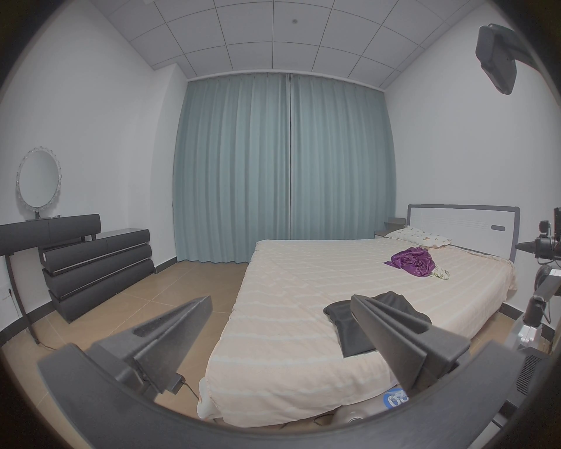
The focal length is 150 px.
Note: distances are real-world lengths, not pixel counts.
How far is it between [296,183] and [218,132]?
1.294 meters

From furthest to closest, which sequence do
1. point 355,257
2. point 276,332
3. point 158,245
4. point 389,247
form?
point 158,245 → point 389,247 → point 355,257 → point 276,332

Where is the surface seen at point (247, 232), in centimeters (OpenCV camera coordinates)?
(-42.2, 10.2, 198.8)

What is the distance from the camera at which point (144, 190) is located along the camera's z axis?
1.377m

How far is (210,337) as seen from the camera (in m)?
0.745

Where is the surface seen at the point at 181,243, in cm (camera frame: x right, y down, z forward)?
(-141.6, 26.7, 195.2)

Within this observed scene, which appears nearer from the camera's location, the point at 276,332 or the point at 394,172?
the point at 276,332

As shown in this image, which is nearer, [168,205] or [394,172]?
[168,205]

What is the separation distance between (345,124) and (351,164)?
0.610 meters

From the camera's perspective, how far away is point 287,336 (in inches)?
13.62

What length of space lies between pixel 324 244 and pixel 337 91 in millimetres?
2346

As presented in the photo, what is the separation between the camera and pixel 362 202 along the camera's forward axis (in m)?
2.002

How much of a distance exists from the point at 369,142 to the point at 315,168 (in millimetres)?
999

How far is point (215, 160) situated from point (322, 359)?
2.189 metres

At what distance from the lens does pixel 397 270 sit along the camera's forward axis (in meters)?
0.741

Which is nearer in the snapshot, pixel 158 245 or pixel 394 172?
pixel 158 245

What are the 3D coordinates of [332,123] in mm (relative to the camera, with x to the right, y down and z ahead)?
(767, -1453, 1860)

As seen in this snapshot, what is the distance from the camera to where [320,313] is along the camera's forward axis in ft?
1.466

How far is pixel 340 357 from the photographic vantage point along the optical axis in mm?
269

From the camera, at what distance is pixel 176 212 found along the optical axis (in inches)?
74.59

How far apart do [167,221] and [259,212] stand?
49.52 inches

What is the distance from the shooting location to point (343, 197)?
1.976 metres

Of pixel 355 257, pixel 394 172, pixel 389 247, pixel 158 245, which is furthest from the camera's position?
pixel 394 172
